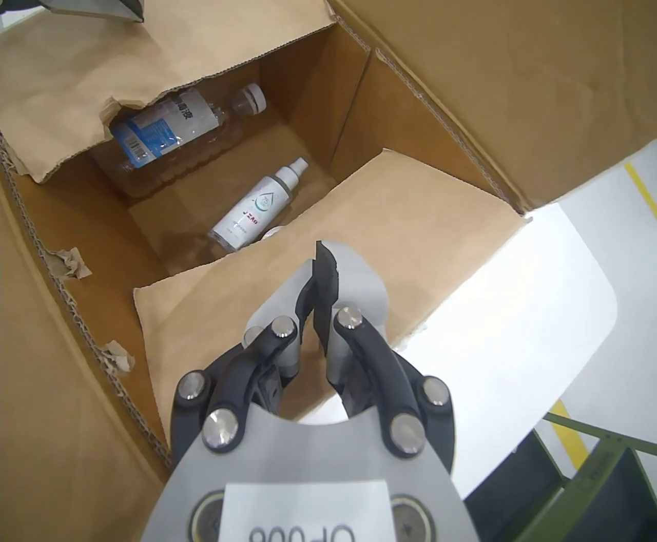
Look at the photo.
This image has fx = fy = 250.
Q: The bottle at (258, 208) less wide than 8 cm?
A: Yes.
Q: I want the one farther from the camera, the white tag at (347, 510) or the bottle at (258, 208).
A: bottle
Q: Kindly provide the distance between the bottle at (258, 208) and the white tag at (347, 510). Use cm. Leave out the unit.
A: 24.2
